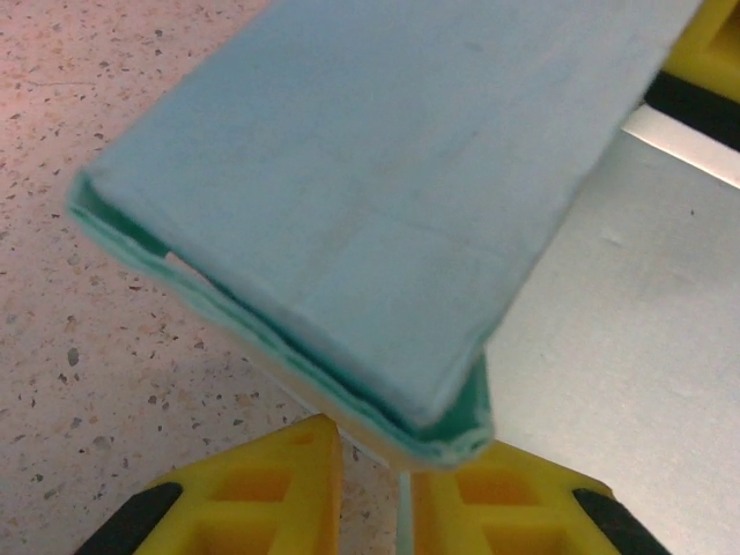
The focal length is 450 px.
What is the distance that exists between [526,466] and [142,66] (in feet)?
0.67

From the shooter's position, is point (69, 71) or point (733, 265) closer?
point (733, 265)

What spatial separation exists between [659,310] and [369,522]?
110mm

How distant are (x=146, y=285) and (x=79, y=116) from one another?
0.271 feet

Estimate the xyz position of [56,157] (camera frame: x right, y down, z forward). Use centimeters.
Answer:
(-11.7, -4.4, 16.6)

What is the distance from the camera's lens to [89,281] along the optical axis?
0.478 ft

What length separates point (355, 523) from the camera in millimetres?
118

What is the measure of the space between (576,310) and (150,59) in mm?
192

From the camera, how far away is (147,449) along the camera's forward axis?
0.12 meters

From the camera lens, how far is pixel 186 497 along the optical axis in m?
0.06

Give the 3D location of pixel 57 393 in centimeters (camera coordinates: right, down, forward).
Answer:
(-9.2, 3.4, 13.1)

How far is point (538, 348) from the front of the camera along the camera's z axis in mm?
137

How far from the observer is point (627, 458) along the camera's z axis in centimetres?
12.4

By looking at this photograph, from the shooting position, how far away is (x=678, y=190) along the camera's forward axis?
0.527 feet

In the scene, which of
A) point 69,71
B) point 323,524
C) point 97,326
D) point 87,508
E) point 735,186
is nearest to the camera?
point 323,524

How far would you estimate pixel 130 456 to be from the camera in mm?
124
